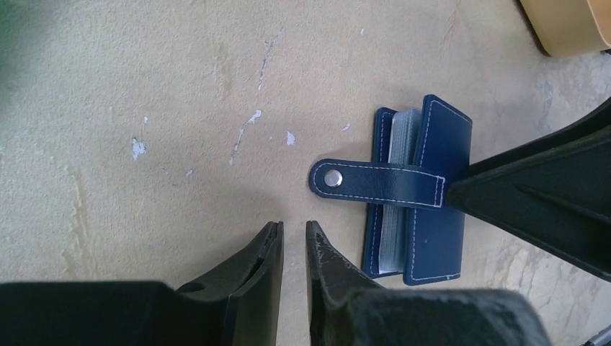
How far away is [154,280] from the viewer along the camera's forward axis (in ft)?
0.44

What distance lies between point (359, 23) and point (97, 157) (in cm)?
15.3

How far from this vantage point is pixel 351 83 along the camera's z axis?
0.593 ft

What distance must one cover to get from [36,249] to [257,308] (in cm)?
9.8

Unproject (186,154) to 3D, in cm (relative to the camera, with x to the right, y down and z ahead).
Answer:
(-5.5, -1.0, 13.8)

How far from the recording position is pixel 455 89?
22.8 centimetres

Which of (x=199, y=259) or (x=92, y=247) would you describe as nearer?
(x=92, y=247)

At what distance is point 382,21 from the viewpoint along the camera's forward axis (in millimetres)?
191

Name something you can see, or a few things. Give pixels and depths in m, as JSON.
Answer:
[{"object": "card holder", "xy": [432, 238], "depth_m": 0.175}]

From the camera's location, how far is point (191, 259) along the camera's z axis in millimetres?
140

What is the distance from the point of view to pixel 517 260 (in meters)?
0.28

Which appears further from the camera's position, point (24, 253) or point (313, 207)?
point (313, 207)

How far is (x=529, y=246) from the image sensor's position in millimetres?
289

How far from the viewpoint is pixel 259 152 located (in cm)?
15.5

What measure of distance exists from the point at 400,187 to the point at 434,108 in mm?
49

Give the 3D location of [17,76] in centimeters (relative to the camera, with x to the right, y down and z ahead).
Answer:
(-10.4, -3.5, 10.9)

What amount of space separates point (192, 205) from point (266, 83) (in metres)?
0.07
